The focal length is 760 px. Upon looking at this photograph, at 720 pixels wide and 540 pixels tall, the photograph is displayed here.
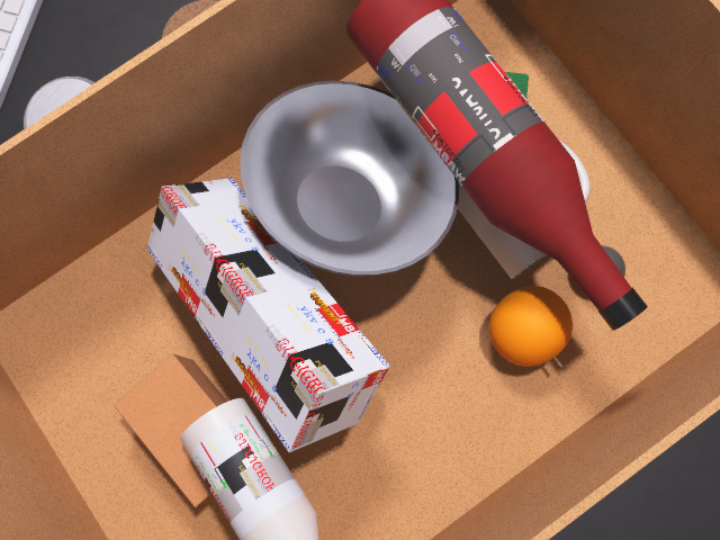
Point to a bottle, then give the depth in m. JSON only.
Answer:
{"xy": [489, 138], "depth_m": 0.538}

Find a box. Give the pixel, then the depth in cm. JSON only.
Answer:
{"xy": [264, 313], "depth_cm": 53.2}

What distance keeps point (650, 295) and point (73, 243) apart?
0.517 metres

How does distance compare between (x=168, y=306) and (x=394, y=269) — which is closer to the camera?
(x=394, y=269)

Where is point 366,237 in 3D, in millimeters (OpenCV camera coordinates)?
(5, -26, 624)

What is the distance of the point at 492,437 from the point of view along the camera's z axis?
0.667 metres

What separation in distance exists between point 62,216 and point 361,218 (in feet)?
0.800

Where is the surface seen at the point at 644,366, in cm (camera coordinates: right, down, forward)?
(25.1, 8.5, 67.5)

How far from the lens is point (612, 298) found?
54.1cm

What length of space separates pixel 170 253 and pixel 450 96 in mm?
250

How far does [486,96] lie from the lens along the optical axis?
0.541 metres

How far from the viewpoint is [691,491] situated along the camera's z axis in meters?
0.657

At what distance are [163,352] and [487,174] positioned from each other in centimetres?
33.7

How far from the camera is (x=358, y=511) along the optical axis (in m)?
0.659

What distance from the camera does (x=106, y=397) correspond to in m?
0.684

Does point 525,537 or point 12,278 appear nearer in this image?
point 525,537

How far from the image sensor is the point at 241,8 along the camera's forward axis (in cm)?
52.8

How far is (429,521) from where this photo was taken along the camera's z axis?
656 millimetres

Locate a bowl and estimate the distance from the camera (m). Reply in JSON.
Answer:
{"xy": [347, 179], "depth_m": 0.643}

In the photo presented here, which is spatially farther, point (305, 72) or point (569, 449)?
point (305, 72)
